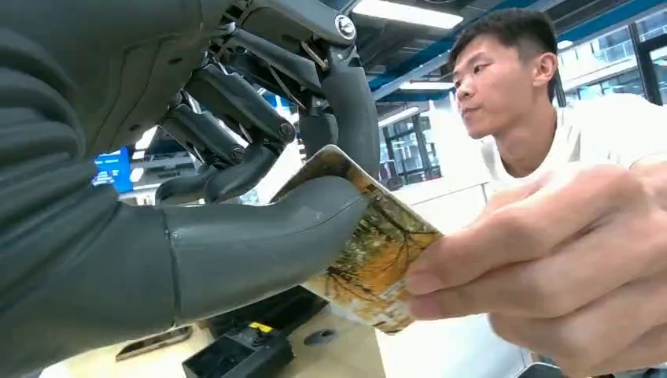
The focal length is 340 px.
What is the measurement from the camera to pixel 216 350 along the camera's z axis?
19.50 inches

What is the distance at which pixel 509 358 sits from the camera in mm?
377

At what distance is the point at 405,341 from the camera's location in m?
0.301

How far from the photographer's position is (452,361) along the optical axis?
33.3cm

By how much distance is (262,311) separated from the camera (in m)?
0.589

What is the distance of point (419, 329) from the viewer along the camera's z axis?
0.308 metres
